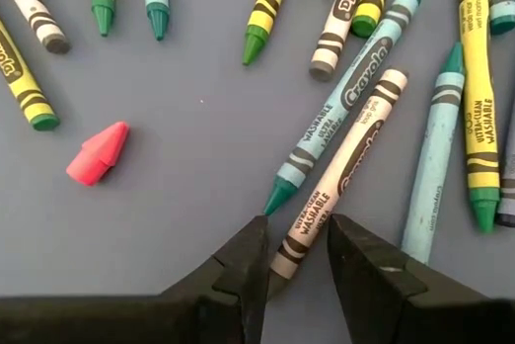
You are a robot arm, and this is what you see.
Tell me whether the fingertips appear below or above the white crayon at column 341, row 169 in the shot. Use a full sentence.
The fingertips appear below the white crayon at column 341, row 169 in the shot.
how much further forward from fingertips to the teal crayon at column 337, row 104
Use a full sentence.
In the pointing direction, the distance still to close between the jaws and the teal crayon at column 337, row 104 is 8 mm.
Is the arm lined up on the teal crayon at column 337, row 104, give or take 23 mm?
no
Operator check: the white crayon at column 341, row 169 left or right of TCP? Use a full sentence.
In the photo, the white crayon at column 341, row 169 is found to the right of the gripper.
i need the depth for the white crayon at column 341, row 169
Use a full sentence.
Measured from the camera, the white crayon at column 341, row 169 is 98 mm away.
